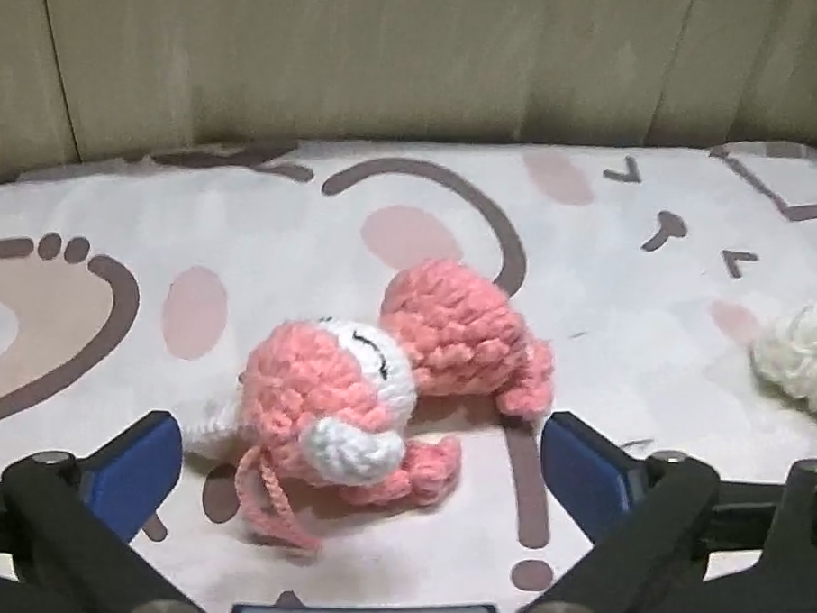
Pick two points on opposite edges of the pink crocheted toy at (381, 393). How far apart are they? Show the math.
Actual size ≈ 11.5 cm
Edge pixels: (240, 510), (504, 294)
Apparent size = √((504 − 240)² + (510 − 294)²) = 341 px
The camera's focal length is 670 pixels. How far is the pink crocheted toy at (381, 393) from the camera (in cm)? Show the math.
Depth = focal length × actual size / apparent size = 670 × 11.5 / 341 = 22.6 cm
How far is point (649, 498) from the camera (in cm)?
8.6
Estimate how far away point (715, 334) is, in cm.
28.7
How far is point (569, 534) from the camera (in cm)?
21.5
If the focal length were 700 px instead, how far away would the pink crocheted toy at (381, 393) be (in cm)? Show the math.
Depth = focal length × actual size / apparent size = 700 × 11.5 / 341 = 23.6 cm
